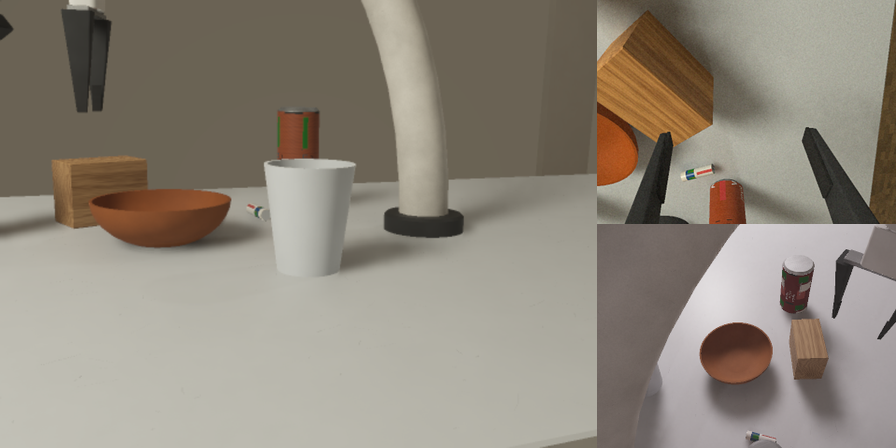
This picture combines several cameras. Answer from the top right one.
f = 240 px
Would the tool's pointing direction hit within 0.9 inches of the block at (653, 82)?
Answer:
No
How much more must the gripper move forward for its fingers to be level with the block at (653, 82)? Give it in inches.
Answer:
2.1 inches
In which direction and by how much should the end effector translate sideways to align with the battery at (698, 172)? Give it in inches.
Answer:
Left: 1.5 inches
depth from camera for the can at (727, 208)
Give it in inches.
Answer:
13.2 inches
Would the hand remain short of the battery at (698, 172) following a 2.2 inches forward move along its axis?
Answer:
Yes
